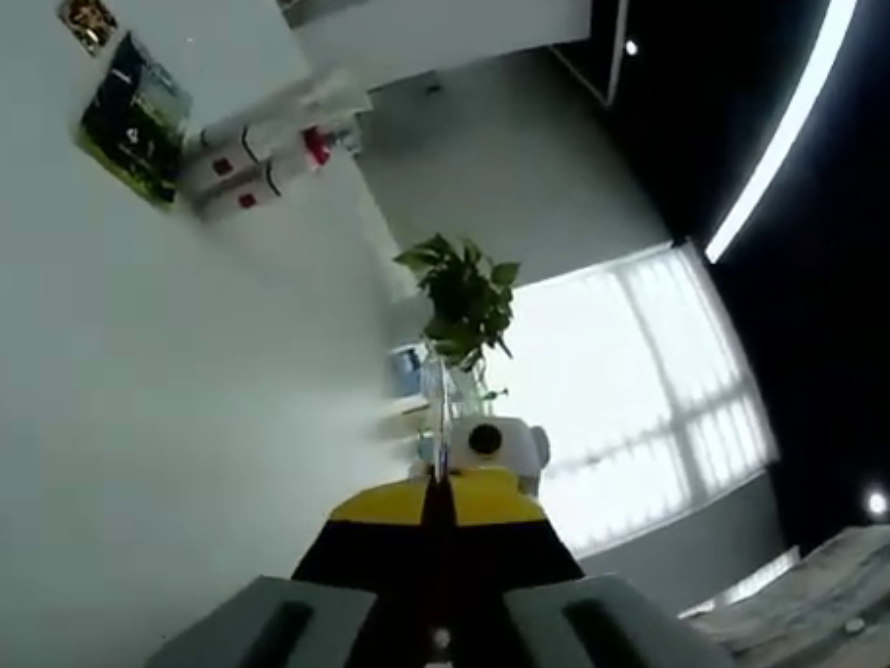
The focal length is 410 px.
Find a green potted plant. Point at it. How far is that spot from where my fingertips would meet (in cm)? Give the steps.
Where the fingertips would meet: at (425, 449), depth ≈ 12.4 cm
Green potted plant: at (465, 288), depth ≈ 108.3 cm
Ahead = object depth - fingertip depth = 108.3 - 12.4 = 95.9 cm
Right of the fingertips ≈ 8.6 cm
Down from the fingertips ≈ -5.5 cm
Distance = √(ahead² + right² + down²) = √(95.9² + 8.6² + (-5.5)²) = 96.4 cm
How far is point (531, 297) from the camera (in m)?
2.631
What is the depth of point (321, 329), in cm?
59.1
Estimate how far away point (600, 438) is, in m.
2.206
